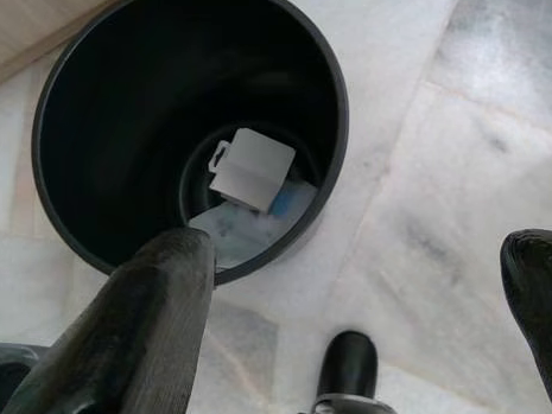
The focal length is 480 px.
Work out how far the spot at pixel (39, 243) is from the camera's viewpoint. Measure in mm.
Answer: 746 mm
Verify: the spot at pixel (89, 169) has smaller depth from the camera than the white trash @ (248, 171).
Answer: yes
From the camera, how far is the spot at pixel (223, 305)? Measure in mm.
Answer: 672 mm
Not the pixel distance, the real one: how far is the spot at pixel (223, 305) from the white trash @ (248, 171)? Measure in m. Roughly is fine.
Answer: 0.19 m
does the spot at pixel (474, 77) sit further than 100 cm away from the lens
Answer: no
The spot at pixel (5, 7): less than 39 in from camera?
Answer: yes
